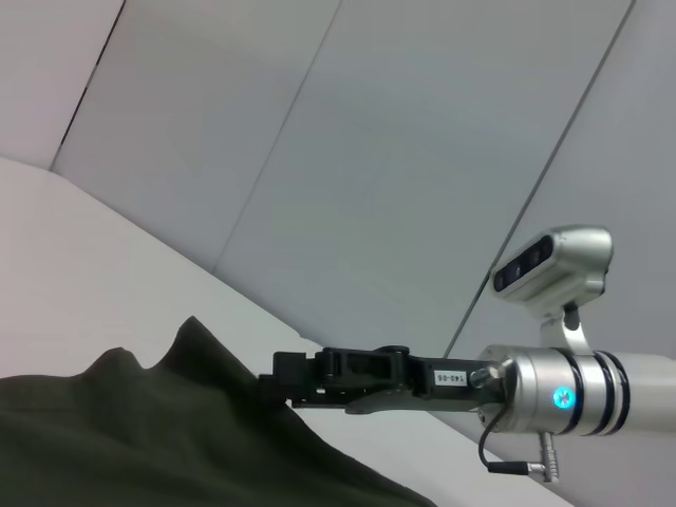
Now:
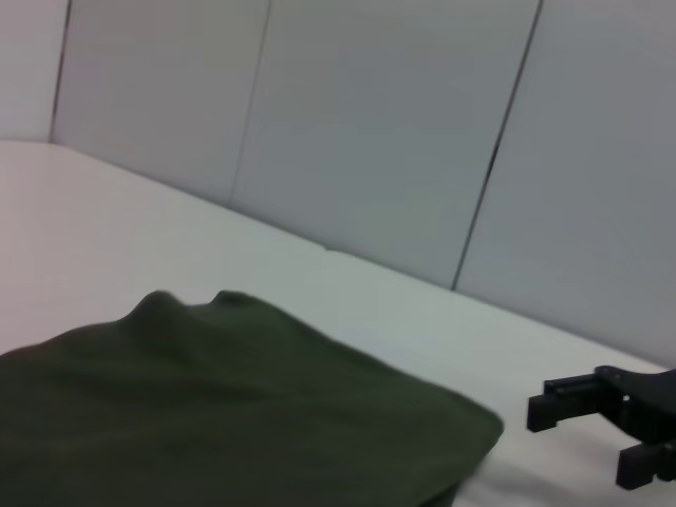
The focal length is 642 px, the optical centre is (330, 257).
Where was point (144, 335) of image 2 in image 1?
[93, 391]
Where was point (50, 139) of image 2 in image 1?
[50, 167]
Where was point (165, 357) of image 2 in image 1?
[110, 420]
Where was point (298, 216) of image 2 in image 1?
[280, 296]
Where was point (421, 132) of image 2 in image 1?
[420, 242]
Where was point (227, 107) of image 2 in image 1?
[235, 175]
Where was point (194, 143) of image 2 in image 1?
[194, 202]
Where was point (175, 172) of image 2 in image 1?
[167, 226]
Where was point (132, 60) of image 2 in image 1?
[153, 111]
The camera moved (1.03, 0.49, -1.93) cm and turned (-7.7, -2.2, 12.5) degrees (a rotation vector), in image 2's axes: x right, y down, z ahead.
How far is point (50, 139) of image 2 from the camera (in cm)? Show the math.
In image 1: (50, 167)
Lens distortion: small
Corrected for the turn = (50, 167) rotated by (7.7, 2.2, -12.5) degrees = (51, 141)
Disparity in y = 141 - 139 = 2 px, too small to triangulate
Depth ≈ 117.5 cm
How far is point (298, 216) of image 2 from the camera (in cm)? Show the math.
In image 1: (280, 296)
Lens distortion: small
Corrected for the turn = (280, 296) rotated by (7.7, 2.2, -12.5) degrees = (305, 217)
Disparity in x = 305 - 298 = 7 px, too small to triangulate
Depth ≈ 97.9 cm
